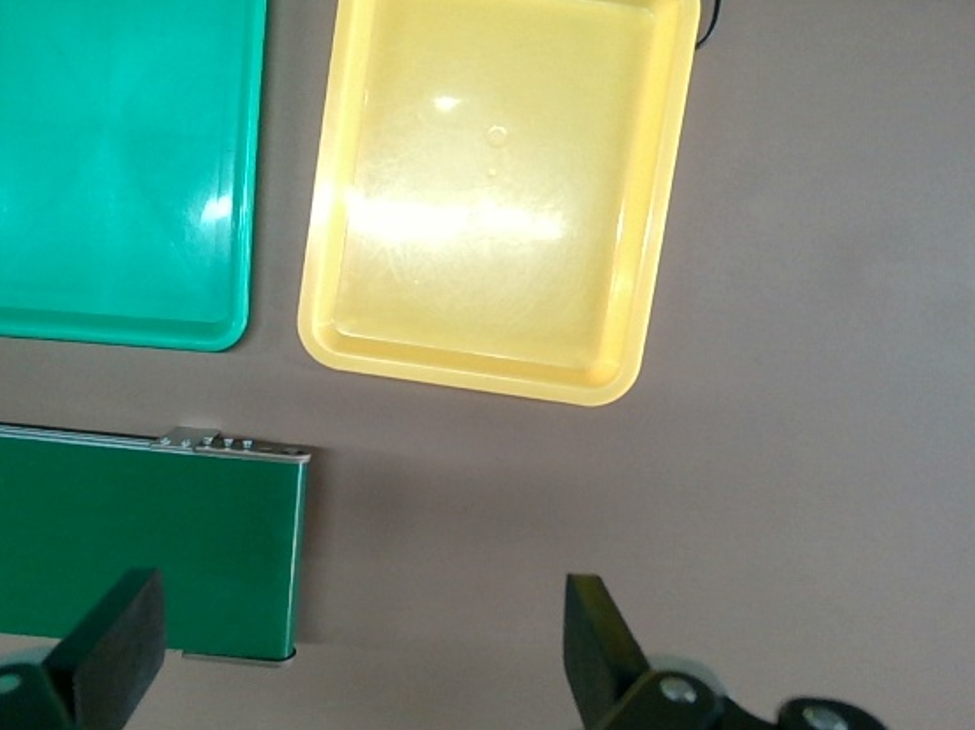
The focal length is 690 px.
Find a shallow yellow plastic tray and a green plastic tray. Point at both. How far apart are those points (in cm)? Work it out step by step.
Shallow yellow plastic tray: at (510, 73), depth ≈ 53.0 cm
Green plastic tray: at (99, 37), depth ≈ 53.4 cm
Gap across the image ≈ 32.5 cm
Depth gap = 53.4 - 53.0 = 0.4 cm
Straight-line distance = √(gap across the image² + depth gap²) = √(32.5² + 0.4²) = 32.5 cm
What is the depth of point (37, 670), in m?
0.11
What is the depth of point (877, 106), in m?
0.53
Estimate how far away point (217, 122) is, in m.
0.54
